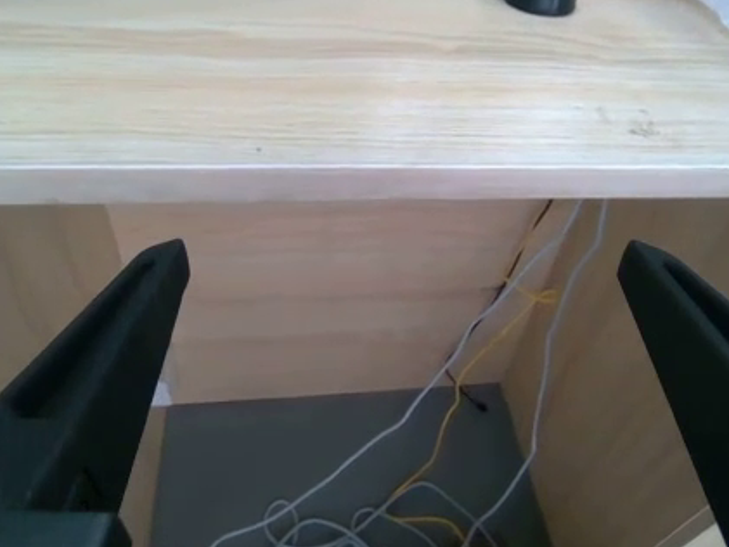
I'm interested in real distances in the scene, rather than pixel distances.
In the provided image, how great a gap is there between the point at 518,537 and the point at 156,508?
2.237 ft

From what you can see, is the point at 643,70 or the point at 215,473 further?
the point at 215,473

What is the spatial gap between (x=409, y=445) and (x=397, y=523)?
156 mm

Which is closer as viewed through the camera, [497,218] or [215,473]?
[497,218]

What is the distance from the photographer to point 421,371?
4.046 feet

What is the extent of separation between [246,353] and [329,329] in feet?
0.557

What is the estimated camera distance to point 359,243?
94.7cm

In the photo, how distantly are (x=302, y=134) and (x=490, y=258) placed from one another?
840 mm

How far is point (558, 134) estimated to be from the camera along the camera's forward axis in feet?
0.754

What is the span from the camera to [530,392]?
1156mm

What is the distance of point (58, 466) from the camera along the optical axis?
76 mm

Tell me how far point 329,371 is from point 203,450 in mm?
293

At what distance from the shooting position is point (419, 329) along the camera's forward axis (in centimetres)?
113.2

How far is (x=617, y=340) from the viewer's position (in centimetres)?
87.2

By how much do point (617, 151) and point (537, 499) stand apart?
1.070 metres

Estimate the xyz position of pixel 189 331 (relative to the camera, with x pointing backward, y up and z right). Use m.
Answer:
(-1.044, -0.105, -0.316)

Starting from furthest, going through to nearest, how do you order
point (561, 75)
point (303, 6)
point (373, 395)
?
point (373, 395)
point (303, 6)
point (561, 75)

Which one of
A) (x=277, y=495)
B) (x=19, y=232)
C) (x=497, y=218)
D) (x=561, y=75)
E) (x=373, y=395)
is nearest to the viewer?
(x=561, y=75)

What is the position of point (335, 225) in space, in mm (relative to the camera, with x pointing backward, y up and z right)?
(-915, 75, -47)

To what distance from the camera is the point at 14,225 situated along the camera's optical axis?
0.537m

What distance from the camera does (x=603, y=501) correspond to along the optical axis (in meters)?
0.929

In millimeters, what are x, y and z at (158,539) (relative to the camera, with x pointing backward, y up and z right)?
(-1028, -476, -369)

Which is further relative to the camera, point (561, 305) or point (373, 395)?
point (373, 395)
